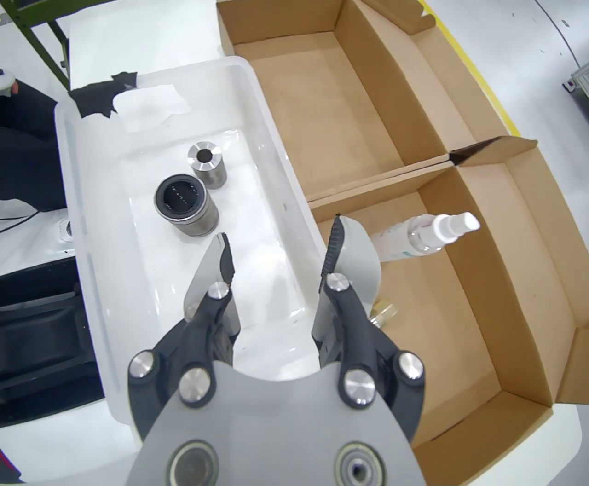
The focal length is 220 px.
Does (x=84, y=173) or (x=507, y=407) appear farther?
(x=507, y=407)

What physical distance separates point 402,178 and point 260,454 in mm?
272

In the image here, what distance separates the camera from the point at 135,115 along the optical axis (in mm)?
239

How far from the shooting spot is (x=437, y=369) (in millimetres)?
270

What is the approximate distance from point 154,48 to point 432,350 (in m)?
0.605

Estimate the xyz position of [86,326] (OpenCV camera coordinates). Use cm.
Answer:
(-48.8, 22.7, 51.3)

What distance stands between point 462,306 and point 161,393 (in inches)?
14.53

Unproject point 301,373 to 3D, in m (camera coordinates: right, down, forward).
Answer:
(0.017, 0.165, 0.254)

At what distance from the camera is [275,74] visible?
0.342 m

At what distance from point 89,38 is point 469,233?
64.8 cm

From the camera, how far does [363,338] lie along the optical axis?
6.9 cm

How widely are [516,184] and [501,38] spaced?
228.5 centimetres

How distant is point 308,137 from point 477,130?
33.6 centimetres

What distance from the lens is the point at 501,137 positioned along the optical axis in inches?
9.26

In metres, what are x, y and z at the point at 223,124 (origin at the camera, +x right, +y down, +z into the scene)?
(-0.087, -0.150, 0.302)

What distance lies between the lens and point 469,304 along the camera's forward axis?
0.965 ft

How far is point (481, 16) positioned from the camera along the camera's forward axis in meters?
1.537

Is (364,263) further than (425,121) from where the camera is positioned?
No

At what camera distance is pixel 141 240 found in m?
0.266

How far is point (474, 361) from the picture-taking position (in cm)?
27.7

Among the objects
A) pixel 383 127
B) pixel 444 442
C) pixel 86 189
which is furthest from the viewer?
pixel 383 127

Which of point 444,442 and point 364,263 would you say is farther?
point 444,442

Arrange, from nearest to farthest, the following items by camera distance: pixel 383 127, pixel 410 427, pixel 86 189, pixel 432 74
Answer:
pixel 410 427, pixel 86 189, pixel 383 127, pixel 432 74
